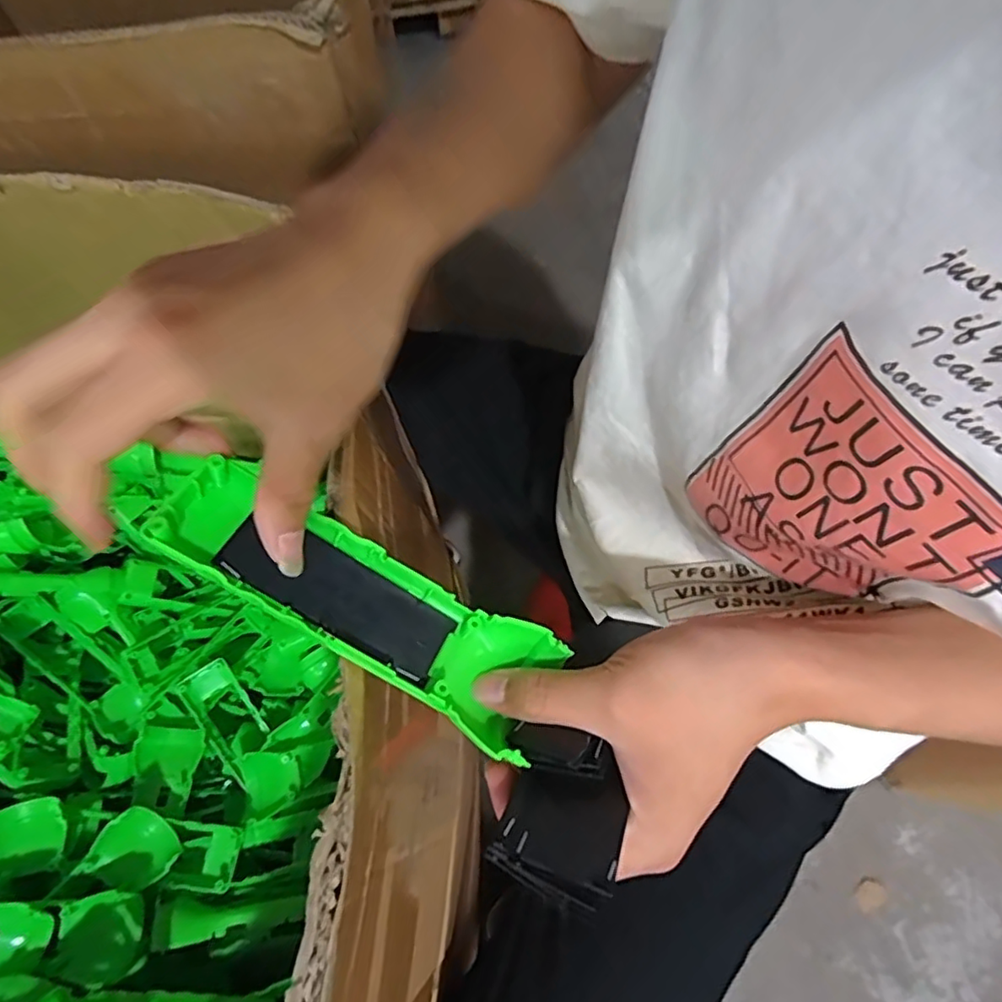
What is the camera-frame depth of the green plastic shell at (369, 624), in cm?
23.3
